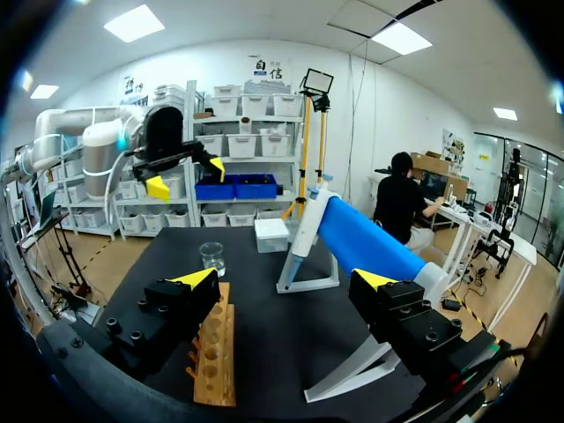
**In this photo, does the white tip box at (270, 235) lie less than 0.3 m from the point the shot was taken from? Answer yes or no.**
no

**distance the white tip box at (270, 235) and pixel (327, 192)**
roughly 0.34 m

**How far off is pixel (393, 186) from whoever took this picture?**
roughly 1.29 m

**From where this photo was taken, how far away is pixel (434, 150)?**
roughly 2.74 m

**Which one's nearer, pixel (327, 192) or pixel (341, 133)?**
pixel (327, 192)

**Compute the depth of pixel (376, 107) in camera coordinates.**
roughly 2.32 m

**How much distance separates the camera from pixel (345, 134)?**
roughly 2.38 m

